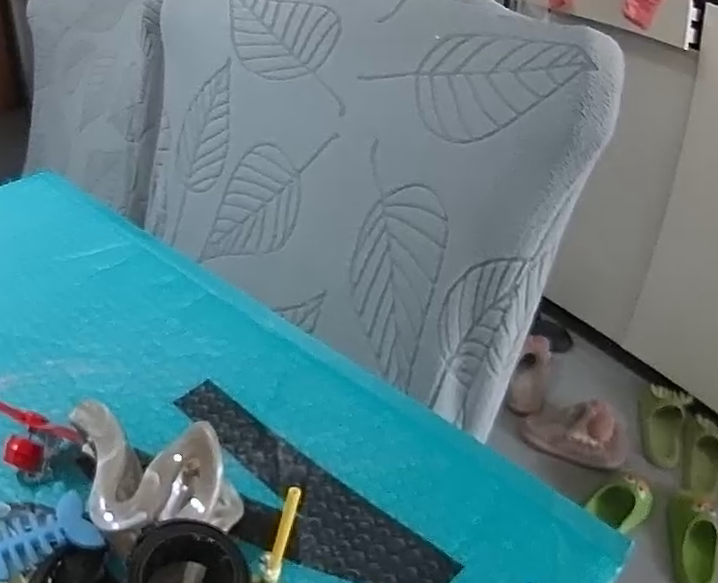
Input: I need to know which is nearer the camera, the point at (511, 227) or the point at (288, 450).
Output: point at (288, 450)
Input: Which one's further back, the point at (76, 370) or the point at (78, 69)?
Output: point at (78, 69)
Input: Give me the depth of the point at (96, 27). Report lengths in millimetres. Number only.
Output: 819
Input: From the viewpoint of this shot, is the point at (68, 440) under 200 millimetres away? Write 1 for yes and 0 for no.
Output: 0
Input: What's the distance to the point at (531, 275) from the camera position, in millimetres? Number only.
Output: 401
